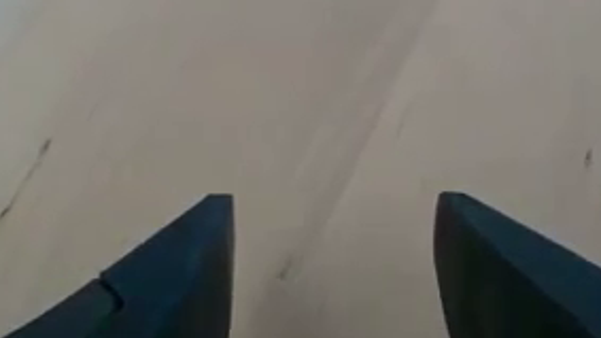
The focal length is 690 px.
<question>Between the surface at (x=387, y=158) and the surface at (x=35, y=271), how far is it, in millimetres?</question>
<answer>75</answer>
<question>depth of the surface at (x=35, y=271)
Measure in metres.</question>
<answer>0.140</answer>
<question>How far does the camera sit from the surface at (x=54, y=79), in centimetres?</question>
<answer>16.2</answer>
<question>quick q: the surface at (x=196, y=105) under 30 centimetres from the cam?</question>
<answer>Yes</answer>
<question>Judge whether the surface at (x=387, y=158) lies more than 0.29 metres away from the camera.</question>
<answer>No</answer>
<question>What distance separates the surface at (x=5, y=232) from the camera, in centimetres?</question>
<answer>14.5</answer>
